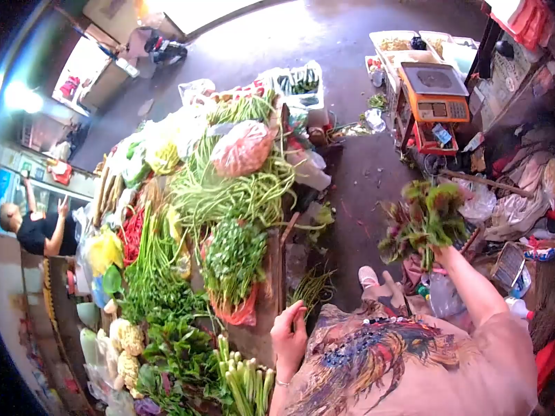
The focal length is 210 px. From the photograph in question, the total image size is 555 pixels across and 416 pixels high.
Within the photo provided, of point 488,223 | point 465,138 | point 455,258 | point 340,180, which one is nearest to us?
point 455,258

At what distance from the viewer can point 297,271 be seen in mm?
1244

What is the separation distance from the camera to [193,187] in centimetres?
82.7

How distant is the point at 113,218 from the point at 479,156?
2.145m

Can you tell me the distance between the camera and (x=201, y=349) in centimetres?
60.7

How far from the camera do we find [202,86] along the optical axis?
203.8 centimetres

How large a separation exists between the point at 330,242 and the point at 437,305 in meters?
0.750

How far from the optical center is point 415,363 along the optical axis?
0.491 ft

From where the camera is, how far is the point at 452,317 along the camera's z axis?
2.346 feet

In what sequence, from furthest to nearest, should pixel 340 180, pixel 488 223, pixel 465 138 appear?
pixel 340 180 → pixel 465 138 → pixel 488 223

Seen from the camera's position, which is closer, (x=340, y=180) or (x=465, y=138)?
(x=465, y=138)

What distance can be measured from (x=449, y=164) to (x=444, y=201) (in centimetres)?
84.7

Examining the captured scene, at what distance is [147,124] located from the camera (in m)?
1.157

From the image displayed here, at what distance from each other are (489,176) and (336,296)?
1169 mm

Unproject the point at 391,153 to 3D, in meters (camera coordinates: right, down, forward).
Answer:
(0.733, -0.362, 1.217)

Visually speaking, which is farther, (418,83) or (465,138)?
(465,138)

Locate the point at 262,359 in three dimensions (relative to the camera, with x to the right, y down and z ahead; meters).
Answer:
(-0.063, 0.495, 0.572)

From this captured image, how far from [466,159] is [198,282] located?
4.990 feet

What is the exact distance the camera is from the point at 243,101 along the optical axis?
891 mm

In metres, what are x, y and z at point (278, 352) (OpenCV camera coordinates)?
(-0.007, 0.291, 0.361)

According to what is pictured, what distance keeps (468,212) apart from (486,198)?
13.6cm

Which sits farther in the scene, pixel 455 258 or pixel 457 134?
pixel 457 134

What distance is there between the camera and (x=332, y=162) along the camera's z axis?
4.441 ft
